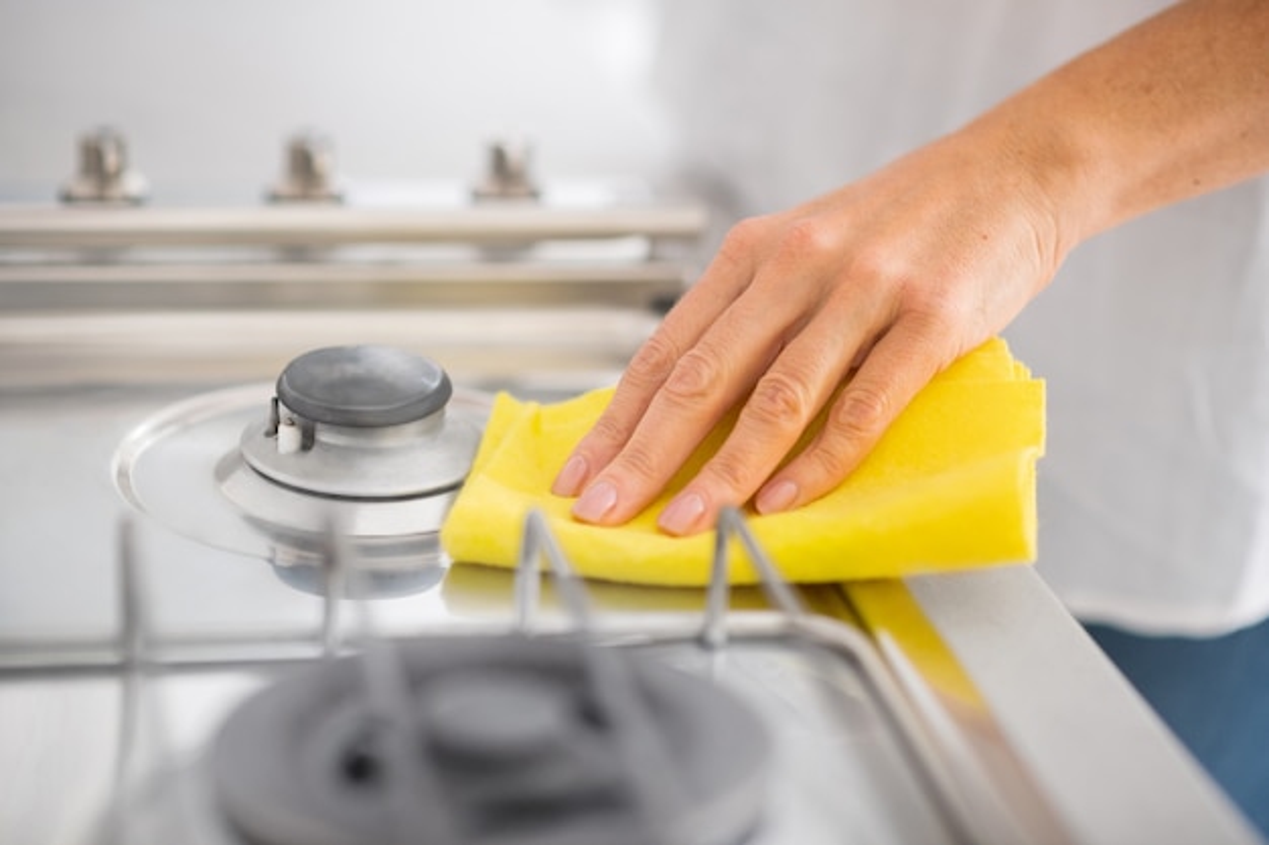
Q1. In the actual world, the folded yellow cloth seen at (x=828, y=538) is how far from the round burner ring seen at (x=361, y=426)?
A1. ~5.6 inches

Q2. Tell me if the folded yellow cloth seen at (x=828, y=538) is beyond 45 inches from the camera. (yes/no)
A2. no

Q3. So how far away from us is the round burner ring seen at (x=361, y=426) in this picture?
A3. ~26.5 inches

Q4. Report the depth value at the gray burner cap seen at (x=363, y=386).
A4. ~26.8 inches

